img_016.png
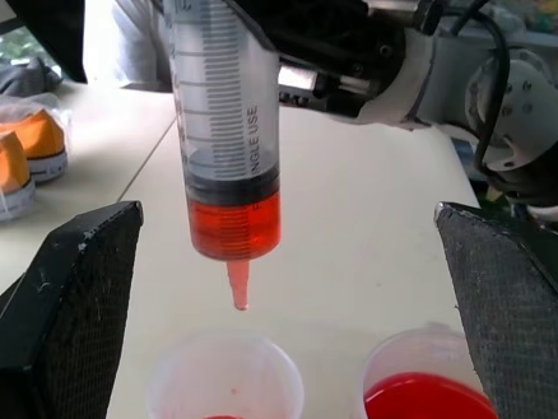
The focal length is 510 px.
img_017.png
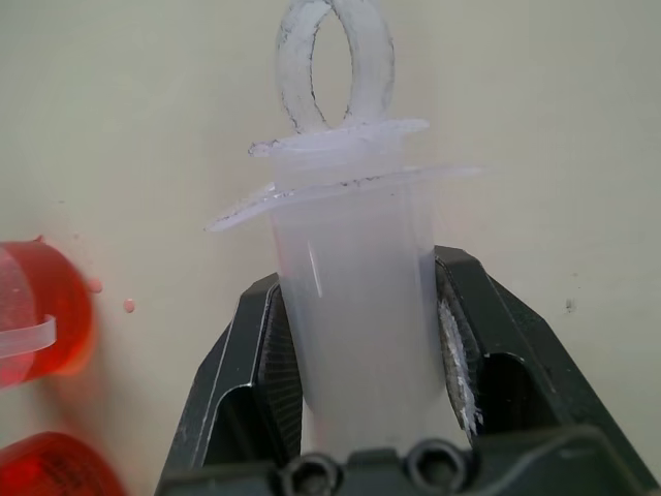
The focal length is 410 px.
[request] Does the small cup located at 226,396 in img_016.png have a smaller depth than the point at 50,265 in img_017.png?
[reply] No
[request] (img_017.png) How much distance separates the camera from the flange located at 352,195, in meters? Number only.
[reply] 0.072
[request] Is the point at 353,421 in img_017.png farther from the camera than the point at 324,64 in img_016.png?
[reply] No
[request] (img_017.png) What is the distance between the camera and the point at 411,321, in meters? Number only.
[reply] 0.077
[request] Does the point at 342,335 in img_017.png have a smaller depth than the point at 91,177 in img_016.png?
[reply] Yes
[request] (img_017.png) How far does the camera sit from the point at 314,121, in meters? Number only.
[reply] 0.077
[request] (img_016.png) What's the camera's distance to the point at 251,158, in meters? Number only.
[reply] 0.184
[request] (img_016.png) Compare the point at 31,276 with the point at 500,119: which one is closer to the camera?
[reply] point at 31,276
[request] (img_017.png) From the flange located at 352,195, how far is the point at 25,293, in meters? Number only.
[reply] 0.155
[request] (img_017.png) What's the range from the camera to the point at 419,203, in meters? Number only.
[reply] 0.076
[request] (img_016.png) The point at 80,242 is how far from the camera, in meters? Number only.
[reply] 0.073
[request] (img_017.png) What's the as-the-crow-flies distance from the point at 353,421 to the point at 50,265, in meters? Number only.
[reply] 0.154
